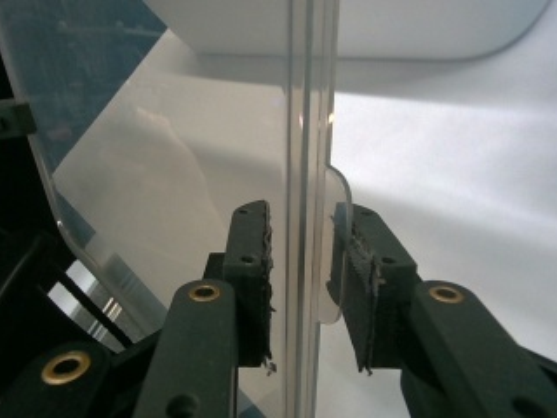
estimated depth of the spot at pixel (371, 345) = 3.1 in
nearer item, the spot at pixel (519, 54) vs the spot at pixel (114, 399) = The spot at pixel (114, 399)
depth margin the spot at pixel (442, 244) over the spot at pixel (355, 256) = 2.4 in
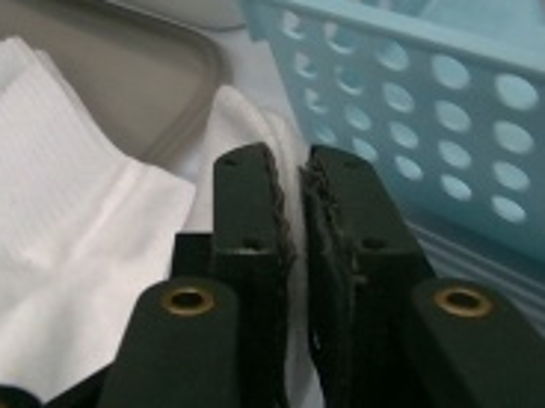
estimated depth of the spot at pixel (457, 341) = 2.6 in
nearer item, the spot at pixel (262, 178) vs the spot at pixel (39, 13) = The spot at pixel (262, 178)
depth margin the spot at pixel (116, 178) over the spot at pixel (543, 66) = 4.0 in
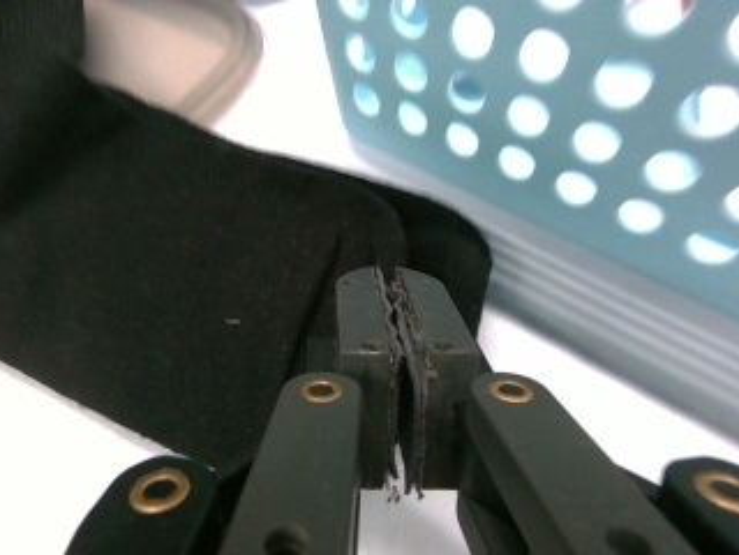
estimated depth of the spot at pixel (250, 308) = 4.4 in
nearer item, the spot at pixel (386, 54) vs the spot at pixel (513, 394) = The spot at pixel (513, 394)
depth margin the spot at pixel (137, 213) over the spot at pixel (423, 445) = 2.3 in
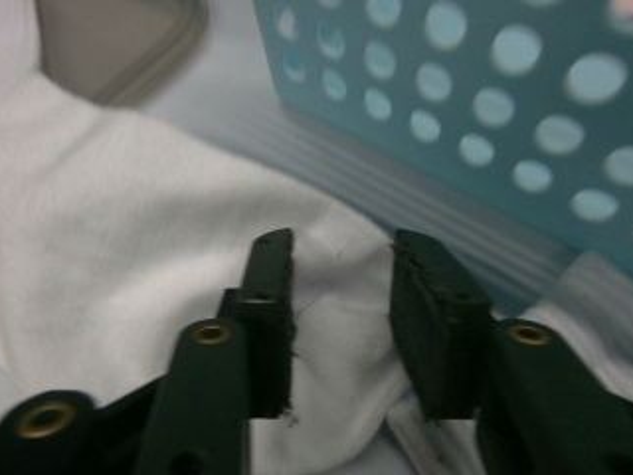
estimated depth of the spot at pixel (145, 212) = 4.3 in
